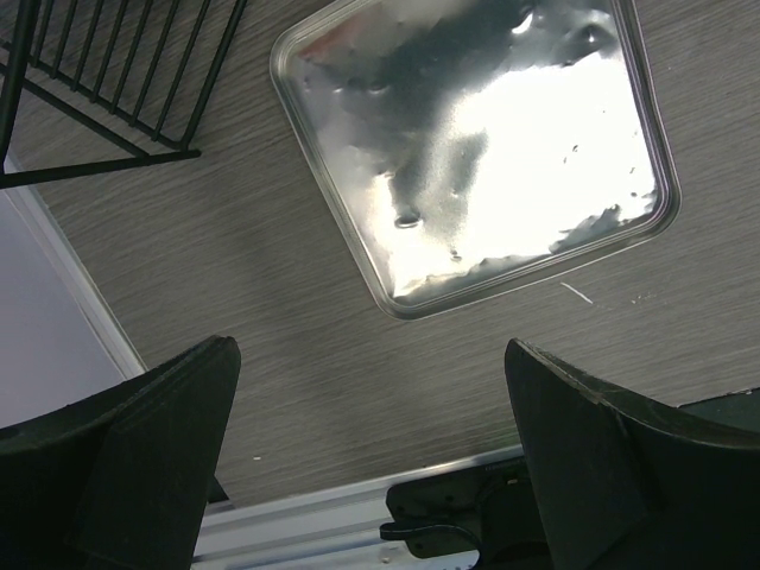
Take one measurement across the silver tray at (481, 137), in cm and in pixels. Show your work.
Actual size ≈ 19.2 cm
Edge pixels: (316, 178), (649, 76)
Size in pixels = sqrt((649 - 316)^2 + (178 - 76)^2) = 348 px
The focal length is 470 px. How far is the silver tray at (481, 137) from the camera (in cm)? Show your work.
Depth = focal length * actual size / size in pixels = 470 * 19.2 / 348 = 25.9 cm
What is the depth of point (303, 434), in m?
0.36
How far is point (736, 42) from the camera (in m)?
0.23
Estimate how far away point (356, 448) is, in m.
0.36
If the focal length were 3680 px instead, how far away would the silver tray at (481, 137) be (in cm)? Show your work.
Depth = focal length * actual size / size in pixels = 3680 * 19.2 / 348 = 203.0 cm
